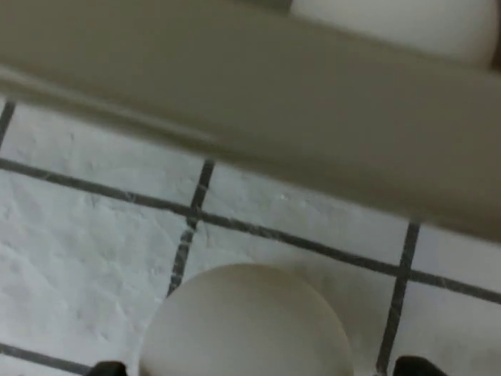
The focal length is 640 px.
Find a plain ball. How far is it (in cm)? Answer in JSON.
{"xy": [246, 362], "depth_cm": 10.9}
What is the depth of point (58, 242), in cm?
14.8
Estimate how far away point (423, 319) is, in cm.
14.3
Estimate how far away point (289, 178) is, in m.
0.06
